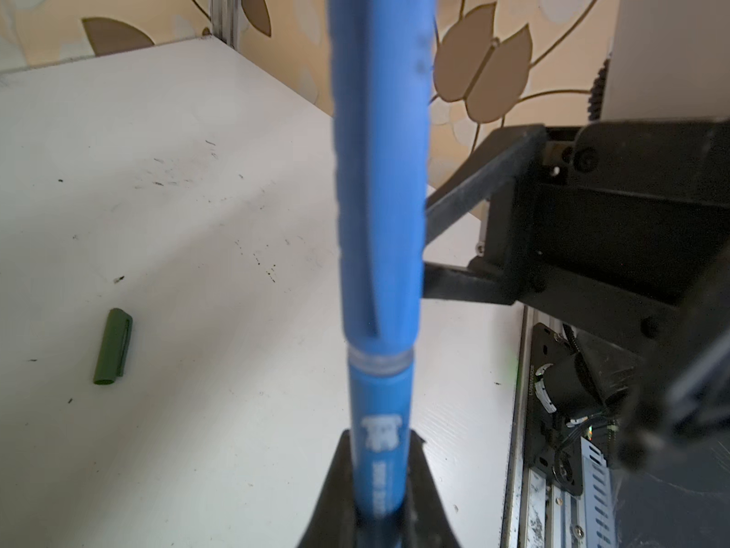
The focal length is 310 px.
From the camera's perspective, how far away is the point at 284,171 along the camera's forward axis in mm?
447

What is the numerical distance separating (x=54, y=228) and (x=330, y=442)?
315 millimetres

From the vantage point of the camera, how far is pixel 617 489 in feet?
1.120

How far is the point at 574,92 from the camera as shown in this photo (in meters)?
0.448

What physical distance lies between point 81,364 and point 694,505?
683mm

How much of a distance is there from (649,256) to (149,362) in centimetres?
33.0

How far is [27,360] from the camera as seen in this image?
9.44 inches

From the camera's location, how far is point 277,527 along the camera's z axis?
23.3cm

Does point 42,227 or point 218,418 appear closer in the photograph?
point 218,418

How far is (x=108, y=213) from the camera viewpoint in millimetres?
324

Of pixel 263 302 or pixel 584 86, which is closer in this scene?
pixel 263 302

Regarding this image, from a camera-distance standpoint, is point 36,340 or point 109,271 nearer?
point 36,340

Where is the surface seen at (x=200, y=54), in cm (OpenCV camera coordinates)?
(-27.7, -34.9, 53.3)

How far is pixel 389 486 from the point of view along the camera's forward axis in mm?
59

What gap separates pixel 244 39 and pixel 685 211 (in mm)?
778

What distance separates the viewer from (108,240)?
308 mm

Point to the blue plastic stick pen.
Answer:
[381, 398]

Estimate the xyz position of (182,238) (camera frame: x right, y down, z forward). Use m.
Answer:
(-0.193, -0.035, 0.336)
